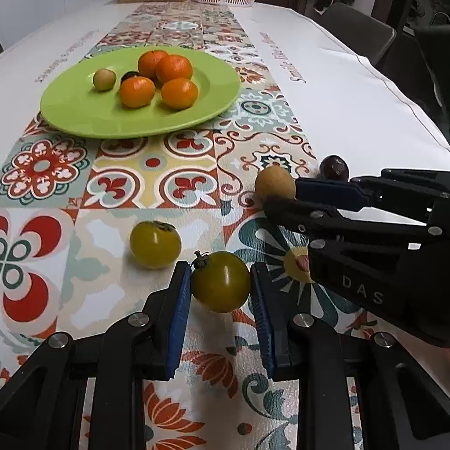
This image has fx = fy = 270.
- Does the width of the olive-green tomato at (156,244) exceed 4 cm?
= no
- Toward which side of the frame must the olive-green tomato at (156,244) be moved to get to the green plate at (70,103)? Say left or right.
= left
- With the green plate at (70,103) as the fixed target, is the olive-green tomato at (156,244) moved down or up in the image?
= up
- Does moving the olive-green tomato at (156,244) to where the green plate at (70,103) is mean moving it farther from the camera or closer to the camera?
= farther
